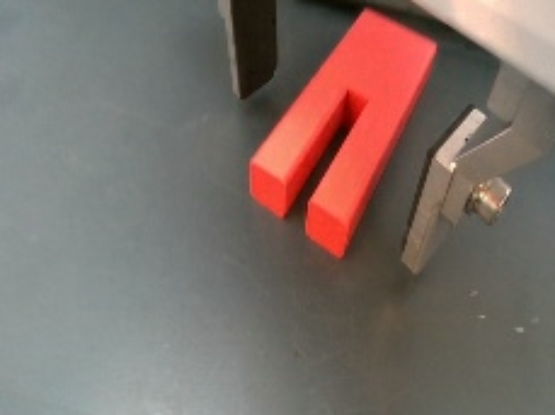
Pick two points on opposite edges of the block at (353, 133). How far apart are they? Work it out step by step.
True size: about 4.2 cm
Edges: (293, 103), (390, 152)
Size in pixels = sqrt((390 - 293)^2 + (152 - 103)^2) = 109 px
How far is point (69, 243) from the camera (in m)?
0.131
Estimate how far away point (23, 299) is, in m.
0.120
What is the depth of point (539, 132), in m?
0.085
